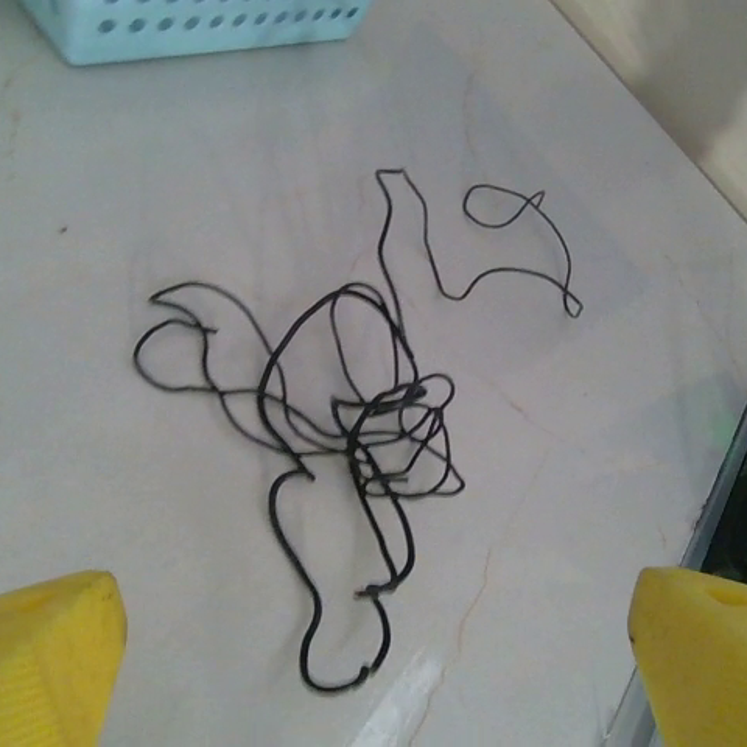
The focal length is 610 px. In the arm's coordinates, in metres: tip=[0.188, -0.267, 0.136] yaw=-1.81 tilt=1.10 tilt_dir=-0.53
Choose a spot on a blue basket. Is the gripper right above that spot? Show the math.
Blue basket: at (94, 31)
Going straight down, the gripper lands at: (181, 682)
Gap right in the picture: about -0.084 m
Gap up in the picture: about 0.241 m
Picture right, in the arm's axes = (cos(yaw), sin(yaw)) = (cos(-1.81), sin(-1.81)) = (-0.237, -0.972)
Picture up, in the arm's axes = (-sin(yaw), cos(yaw)) = (0.972, -0.237)
Move = gap right * picture right + gap up * picture up = -0.084 * (-0.237, -0.972) + 0.241 * (0.972, -0.237) = (0.254, 0.025) m
Goal = tip + move = (0.188, -0.267) + (0.254, 0.025) = (0.442, -0.242) m
Length of the move = sqrt(0.254^2 + 0.025^2) = 0.255 m
Lined up (within 0.02 m)? 0.255 >= 0.02, so no
